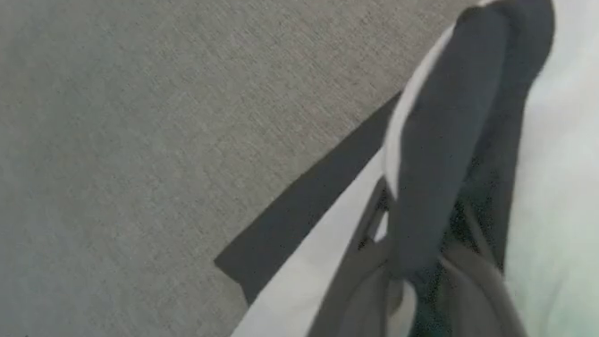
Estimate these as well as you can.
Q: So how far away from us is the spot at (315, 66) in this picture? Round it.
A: 0.17 metres
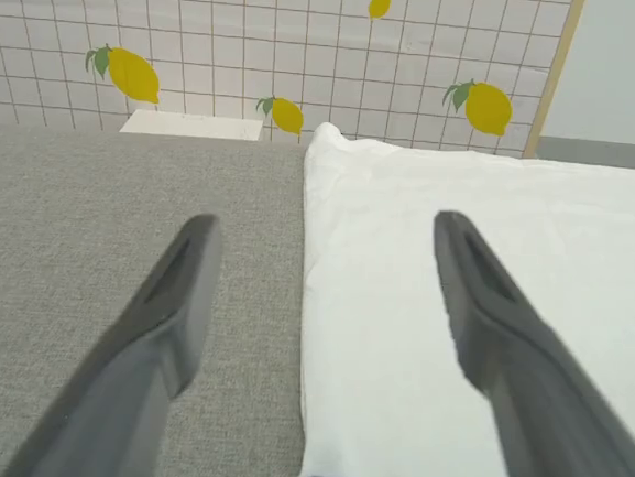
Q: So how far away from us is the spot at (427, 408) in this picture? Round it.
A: 0.22 metres
